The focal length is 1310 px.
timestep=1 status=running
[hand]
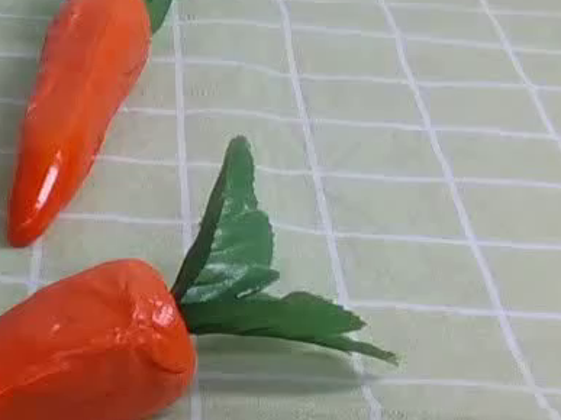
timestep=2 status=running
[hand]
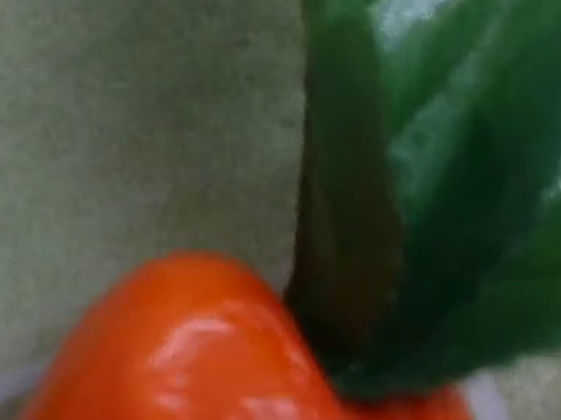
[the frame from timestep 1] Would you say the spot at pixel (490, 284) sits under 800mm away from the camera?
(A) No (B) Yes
B
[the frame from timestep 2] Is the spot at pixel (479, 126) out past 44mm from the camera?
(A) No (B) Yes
B
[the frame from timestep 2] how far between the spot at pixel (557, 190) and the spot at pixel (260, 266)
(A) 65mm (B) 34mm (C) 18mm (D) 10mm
B
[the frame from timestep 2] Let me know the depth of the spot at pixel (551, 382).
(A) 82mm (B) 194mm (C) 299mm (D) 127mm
D
